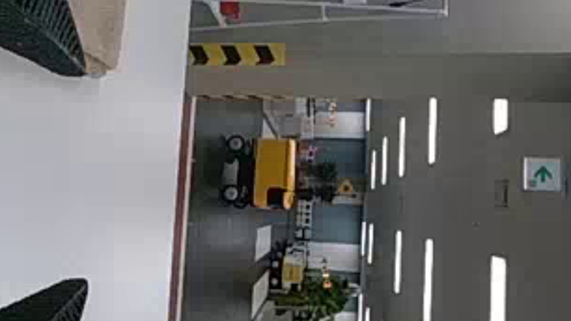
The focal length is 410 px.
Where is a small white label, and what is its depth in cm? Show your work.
Location: (542, 168)
Edges: (543, 157), (543, 191)
Apparent size = 191 - 157 = 34 px
Actual size ≈ 23.6 cm
Distance from the camera = focal length · actual size / apparent size = 410 · 23.6 / 34 = 284.6 cm
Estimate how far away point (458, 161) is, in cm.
521.9
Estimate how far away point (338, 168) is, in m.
11.767
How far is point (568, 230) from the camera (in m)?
2.801
